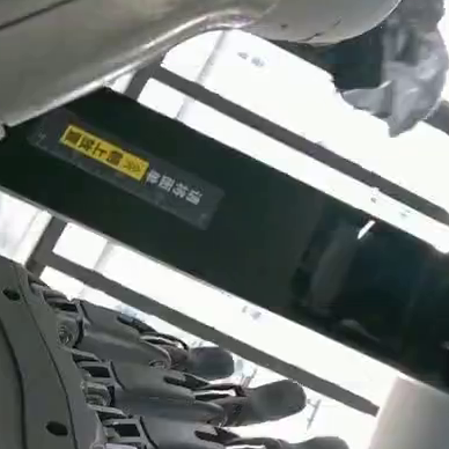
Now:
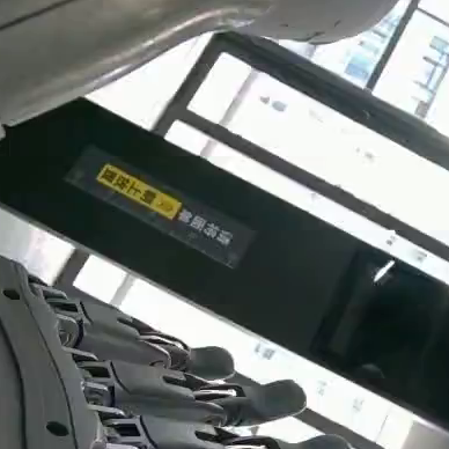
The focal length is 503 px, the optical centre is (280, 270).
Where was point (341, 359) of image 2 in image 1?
[321, 316]
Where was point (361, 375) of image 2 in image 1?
[340, 331]
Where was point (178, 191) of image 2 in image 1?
[146, 152]
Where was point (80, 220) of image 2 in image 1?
[47, 184]
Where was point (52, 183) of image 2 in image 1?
[16, 147]
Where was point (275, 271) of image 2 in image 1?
[247, 230]
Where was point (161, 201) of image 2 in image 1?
[128, 162]
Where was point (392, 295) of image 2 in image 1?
[368, 253]
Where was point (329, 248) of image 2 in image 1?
[300, 205]
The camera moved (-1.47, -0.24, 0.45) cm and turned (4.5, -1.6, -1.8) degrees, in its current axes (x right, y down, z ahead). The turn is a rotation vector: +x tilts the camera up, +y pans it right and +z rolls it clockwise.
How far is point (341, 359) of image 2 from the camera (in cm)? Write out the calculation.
Match in image 1: (321, 316)
Lens distortion: small
Without the rotation = (321, 316) rotated by (-4.5, 1.6, 1.8) degrees = (334, 358)
Disparity in x = 334 − 341 = -7 px, too small to triangulate
Depth ≈ 52.1 cm
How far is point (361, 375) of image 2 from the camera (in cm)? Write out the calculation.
Match in image 1: (340, 331)
Lens distortion: small
Without the rotation = (340, 331) rotated by (-4.5, 1.6, 1.8) degrees = (353, 374)
Disparity in x = 353 − 361 = -8 px, too small to triangulate
Depth ≈ 52.0 cm
